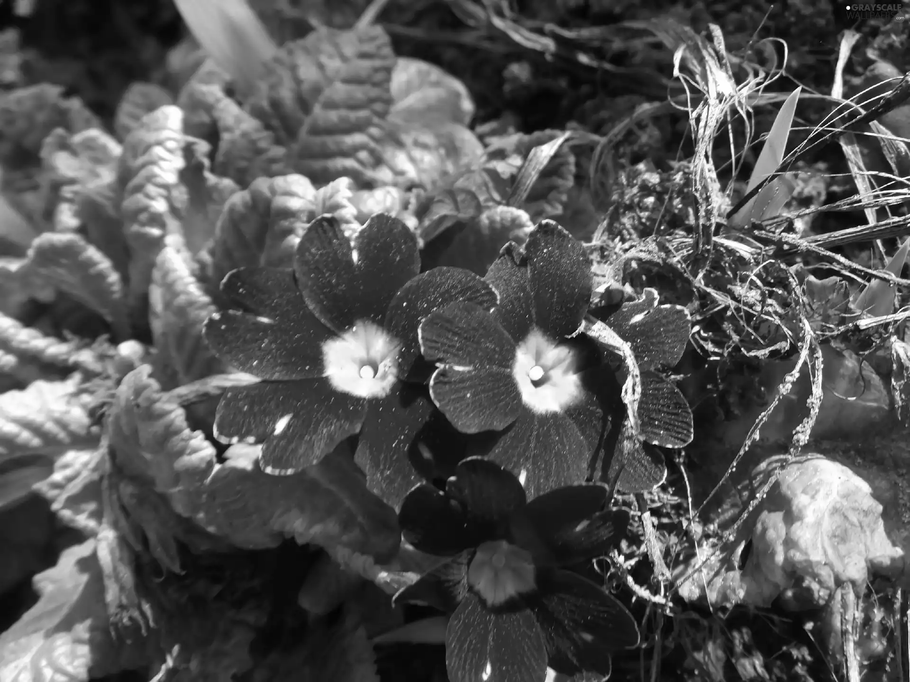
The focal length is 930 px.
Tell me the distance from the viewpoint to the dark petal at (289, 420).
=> 0.102 m
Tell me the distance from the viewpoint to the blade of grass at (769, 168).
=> 0.114 m
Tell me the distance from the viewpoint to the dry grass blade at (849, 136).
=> 0.125 m
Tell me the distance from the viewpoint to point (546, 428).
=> 0.104 m
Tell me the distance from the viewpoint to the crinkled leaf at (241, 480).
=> 0.112 m
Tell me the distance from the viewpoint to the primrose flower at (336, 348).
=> 0.110 m
